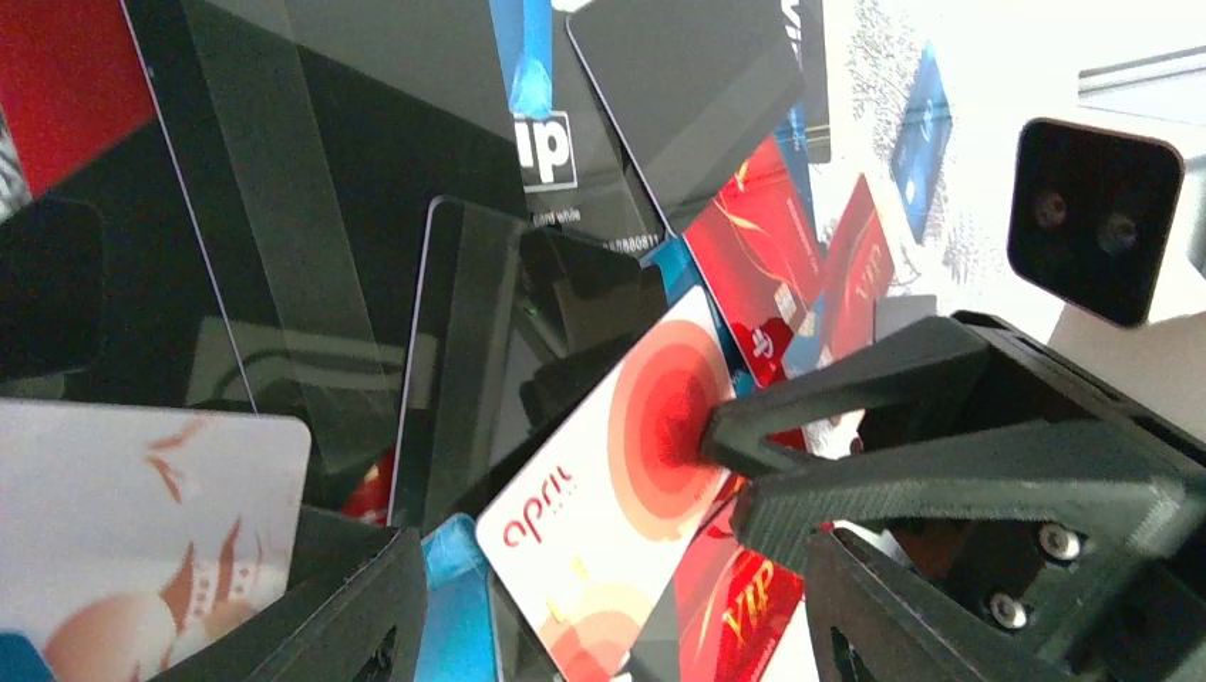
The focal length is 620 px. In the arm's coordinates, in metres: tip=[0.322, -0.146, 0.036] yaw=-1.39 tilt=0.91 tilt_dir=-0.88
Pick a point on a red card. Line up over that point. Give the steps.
Red card: pixel (751, 237)
Spot straight below the gripper: (507, 522)
Offset right in the picture ~ 0.089 m
Offset up in the picture ~ 0.059 m
Picture right, in the arm's axes = (cos(yaw), sin(yaw)) = (cos(-1.39), sin(-1.39)) = (0.180, -0.984)
Picture up, in the arm's axes = (-sin(yaw), cos(yaw)) = (0.984, 0.180)
Move = offset right * picture right + offset up * picture up = 0.089 * (0.180, -0.984) + 0.059 * (0.984, 0.180) = (0.074, -0.077) m
Goal = tip + move = (0.322, -0.146) + (0.074, -0.077) = (0.396, -0.223) m
Distance to move = sqrt(0.074**2 + (-0.077)**2) = 0.107 m
Lined up before moving (within 0.02 m)? 0.107 >= 0.02, so no
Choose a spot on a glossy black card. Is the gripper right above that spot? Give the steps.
Glossy black card: pixel (689, 60)
Spot straight below the gripper: (507, 522)
Offset right in the picture ~ 0.060 m
Offset up in the picture ~ 0.102 m
Picture right, in the arm's axes = (cos(yaw), sin(yaw)) = (cos(-1.39), sin(-1.39)) = (0.180, -0.984)
Picture up, in the arm's axes = (-sin(yaw), cos(yaw)) = (0.984, 0.180)
Move = offset right * picture right + offset up * picture up = 0.060 * (0.180, -0.984) + 0.102 * (0.984, 0.180) = (0.111, -0.041) m
Goal = tip + move = (0.322, -0.146) + (0.111, -0.041) = (0.433, -0.187) m
Distance to move = sqrt(0.111**2 + (-0.041)**2) = 0.118 m
Lined up (within 0.02 m)? 0.118 >= 0.02, so no
